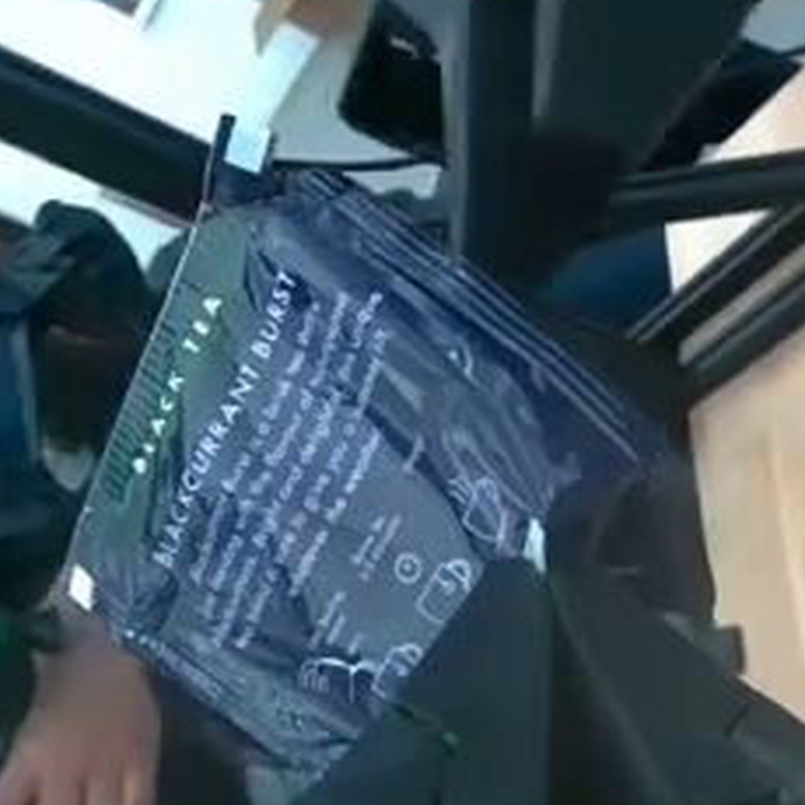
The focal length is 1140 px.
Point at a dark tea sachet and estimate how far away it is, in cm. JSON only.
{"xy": [358, 428], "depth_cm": 12.5}
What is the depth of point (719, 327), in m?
0.68
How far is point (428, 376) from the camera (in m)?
0.12
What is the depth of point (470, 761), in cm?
6.6
